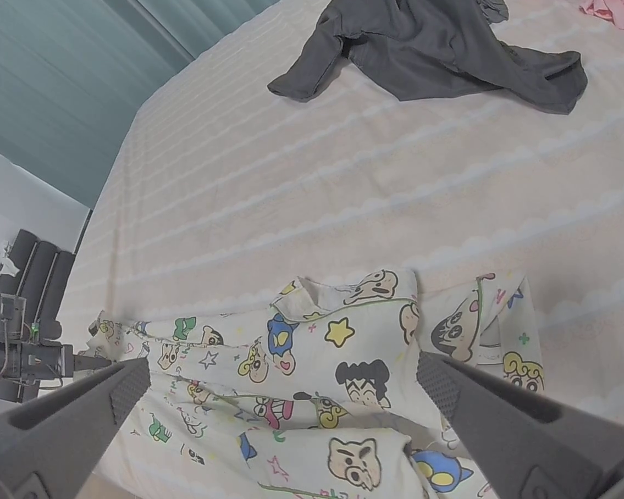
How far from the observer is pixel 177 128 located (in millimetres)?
739

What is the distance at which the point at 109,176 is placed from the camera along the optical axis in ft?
3.018

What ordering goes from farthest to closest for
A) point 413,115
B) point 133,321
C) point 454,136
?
point 133,321, point 413,115, point 454,136

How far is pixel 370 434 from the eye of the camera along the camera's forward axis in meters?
0.190

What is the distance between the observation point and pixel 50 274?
1.602 meters

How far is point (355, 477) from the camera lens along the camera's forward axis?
0.601 feet

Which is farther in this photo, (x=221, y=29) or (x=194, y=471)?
(x=221, y=29)

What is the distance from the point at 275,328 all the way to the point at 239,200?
24.7cm

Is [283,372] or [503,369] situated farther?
[283,372]

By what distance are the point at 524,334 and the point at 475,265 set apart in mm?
72

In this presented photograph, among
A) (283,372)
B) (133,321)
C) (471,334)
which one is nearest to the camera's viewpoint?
(471,334)

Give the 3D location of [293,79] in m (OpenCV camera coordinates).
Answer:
(-0.027, -0.303, 0.456)

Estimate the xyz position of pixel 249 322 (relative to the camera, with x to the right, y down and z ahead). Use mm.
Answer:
(-71, 86, 326)

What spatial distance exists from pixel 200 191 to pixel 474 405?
20.99 inches

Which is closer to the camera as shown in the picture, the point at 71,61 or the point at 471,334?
the point at 471,334

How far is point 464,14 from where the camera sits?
0.758 ft

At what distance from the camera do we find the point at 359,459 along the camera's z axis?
0.610ft

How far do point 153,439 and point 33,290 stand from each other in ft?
6.856

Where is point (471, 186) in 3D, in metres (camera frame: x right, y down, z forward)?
(0.164, -0.060, 0.268)

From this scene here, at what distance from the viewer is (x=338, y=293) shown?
0.295m

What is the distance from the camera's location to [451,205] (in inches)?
10.72

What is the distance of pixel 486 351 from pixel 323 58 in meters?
0.475

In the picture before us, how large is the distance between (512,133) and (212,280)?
1.378 feet
